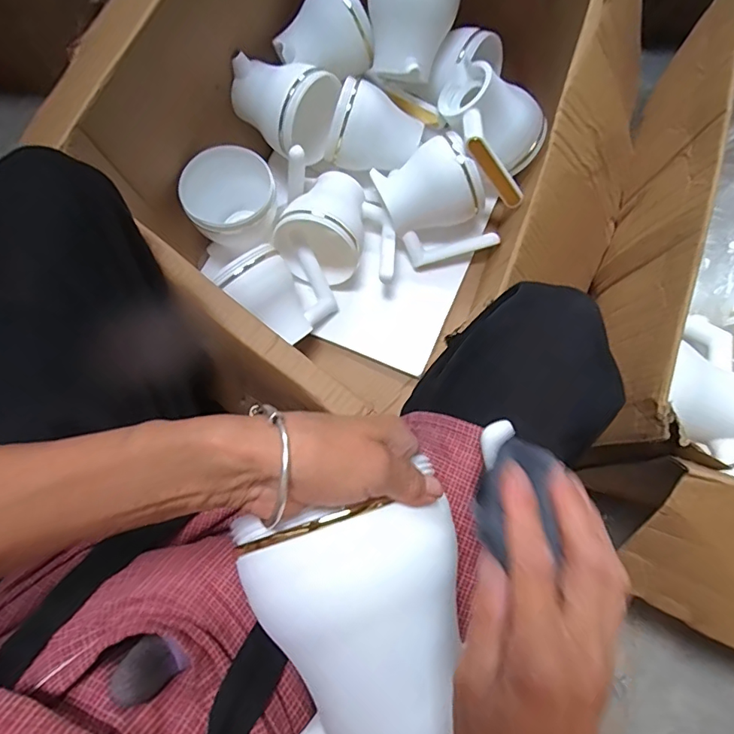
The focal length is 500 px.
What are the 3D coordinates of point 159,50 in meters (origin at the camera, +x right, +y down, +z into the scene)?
(-0.255, -0.388, 0.616)

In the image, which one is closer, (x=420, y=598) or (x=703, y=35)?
(x=420, y=598)

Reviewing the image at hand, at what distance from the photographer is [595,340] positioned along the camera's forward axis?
36.9cm

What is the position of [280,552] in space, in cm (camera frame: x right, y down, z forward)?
(-4.6, 9.9, 26.7)

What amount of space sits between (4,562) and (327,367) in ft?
1.927

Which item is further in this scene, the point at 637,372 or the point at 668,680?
the point at 668,680

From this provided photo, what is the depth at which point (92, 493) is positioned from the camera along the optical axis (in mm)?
225

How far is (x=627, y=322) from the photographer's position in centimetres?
53.5

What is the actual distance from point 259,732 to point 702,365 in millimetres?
549

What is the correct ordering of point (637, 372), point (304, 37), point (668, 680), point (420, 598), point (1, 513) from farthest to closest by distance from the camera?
point (304, 37)
point (668, 680)
point (637, 372)
point (420, 598)
point (1, 513)

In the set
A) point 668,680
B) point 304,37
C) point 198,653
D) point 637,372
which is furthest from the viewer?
point 304,37

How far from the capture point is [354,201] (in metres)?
0.804

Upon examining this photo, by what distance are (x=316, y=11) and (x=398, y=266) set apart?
16.33 inches

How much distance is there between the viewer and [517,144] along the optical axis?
2.509ft

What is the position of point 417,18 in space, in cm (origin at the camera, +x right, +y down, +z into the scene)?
(7.5, -52.1, 75.0)

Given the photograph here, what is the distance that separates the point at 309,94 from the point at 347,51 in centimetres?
13.3

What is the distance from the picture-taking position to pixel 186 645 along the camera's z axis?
0.290m

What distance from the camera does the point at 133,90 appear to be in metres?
0.598

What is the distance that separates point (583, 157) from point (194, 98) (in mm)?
524

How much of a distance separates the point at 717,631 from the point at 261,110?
86.2cm

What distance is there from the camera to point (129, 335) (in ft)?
1.636

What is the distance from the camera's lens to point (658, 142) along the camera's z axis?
24.81 inches

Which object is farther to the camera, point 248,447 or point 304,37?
point 304,37
